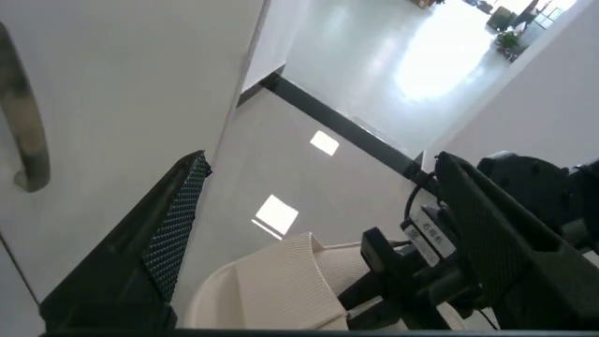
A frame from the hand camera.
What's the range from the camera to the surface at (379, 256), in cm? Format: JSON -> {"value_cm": 28.5}
